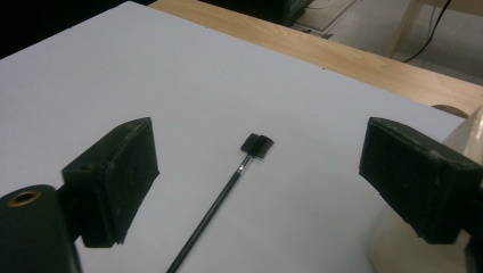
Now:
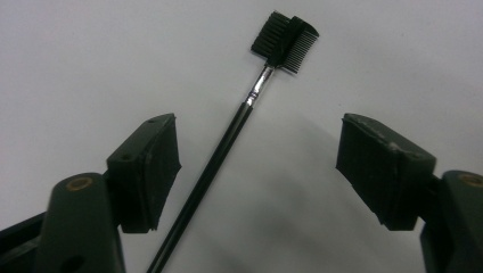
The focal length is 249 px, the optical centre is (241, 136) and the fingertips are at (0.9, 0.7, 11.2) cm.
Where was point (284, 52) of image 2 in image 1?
[256, 150]
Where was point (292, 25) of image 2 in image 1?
[260, 138]
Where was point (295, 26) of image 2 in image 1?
[262, 139]
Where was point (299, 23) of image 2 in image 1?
[264, 137]
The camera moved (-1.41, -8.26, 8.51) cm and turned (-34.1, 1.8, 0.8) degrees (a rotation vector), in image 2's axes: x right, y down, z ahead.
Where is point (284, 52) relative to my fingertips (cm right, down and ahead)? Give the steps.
Match in image 1: (256, 150)
Lens distortion: small
With the camera's turn undone = (256, 150) rotated by (34.1, -1.8, -0.8) degrees = (249, -13)
Shift in y = -13 − 52 = -65 px
Pixels from centre = -13 − 136 = -149 px
Depth = (focal length × move down − pixels from centre × move ahead) / shift = (249 × (-8.26) − (-149) × 8.51) / (-65) = (-2056.74 − (-1267.99)) / (-65) = -788.75 / (-65) = 12.1 cm
Right of the camera = (x − centre x) × depth / focal length = (284 − 241) × 12.1 / 249 = 2.1 cm
Down from the camera = (y − centre y) × depth / focal length = (52 − 136) × 12.1 / 249 = -4.1 cm
Offset = (right, down, depth) − fingertips = (2.1, -4.1, 12.1) − (0.9, 0.7, 11.2) = (1.2, -4.8, 0.9) cm
Between the fingers? no
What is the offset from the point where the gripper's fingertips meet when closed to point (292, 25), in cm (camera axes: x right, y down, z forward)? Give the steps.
Match in image 1: (260, 138)
Lens distortion: small
With the camera's turn undone = (260, 138) rotated by (34.1, -1.8, -0.8) degrees = (254, -30)
Shift in y = -30 − 25 = -55 px
Pixels from centre = -30 − 136 = -166 px
Depth = (focal length × move down − pixels from centre × move ahead) / shift = (249 × (-8.26) − (-166) × 8.51) / (-55) = (-2056.74 − (-1412.66)) / (-55) = -644.08 / (-55) = 11.7 cm
Right of the camera = (x − centre x) × depth / focal length = (292 − 241) × 11.7 / 249 = 2.4 cm
Down from the camera = (y − centre y) × depth / focal length = (25 − 136) × 11.7 / 249 = -5.2 cm
Offset = (right, down, depth) − fingertips = (2.4, -5.2, 11.7) − (0.9, 0.7, 11.2) = (1.5, -5.9, 0.5) cm
Between the fingers? no
